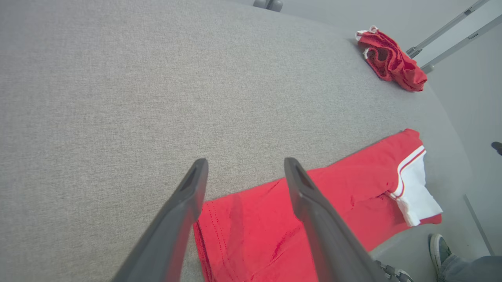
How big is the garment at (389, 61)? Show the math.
Real size ≈ 20.6 cm
Edge pixels: (358, 31), (419, 91)
Size in the image = √((419 - 358)² + (91 - 31)²) = 86 px
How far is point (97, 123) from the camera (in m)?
0.189
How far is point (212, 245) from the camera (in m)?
0.177
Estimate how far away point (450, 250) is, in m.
0.729
